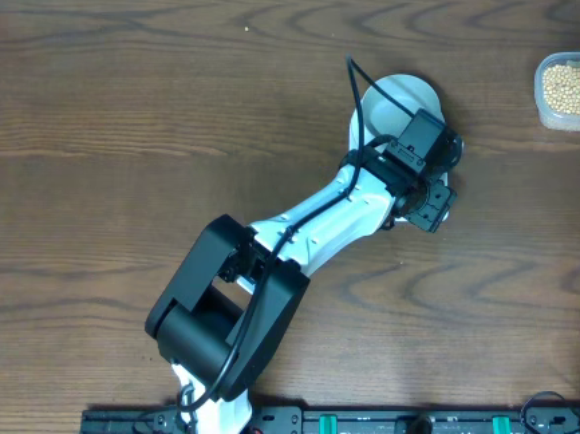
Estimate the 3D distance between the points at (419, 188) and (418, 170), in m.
0.065
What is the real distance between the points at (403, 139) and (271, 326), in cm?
30.9
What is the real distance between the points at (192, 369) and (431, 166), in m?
0.363
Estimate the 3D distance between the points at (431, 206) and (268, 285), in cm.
38.6
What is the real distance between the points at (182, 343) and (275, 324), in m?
0.080
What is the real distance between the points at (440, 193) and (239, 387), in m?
0.406
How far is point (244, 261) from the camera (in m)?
0.500
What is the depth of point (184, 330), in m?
0.480
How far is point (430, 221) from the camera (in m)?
0.805
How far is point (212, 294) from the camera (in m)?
0.505
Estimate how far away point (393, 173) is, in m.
0.643
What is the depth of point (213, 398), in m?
0.496
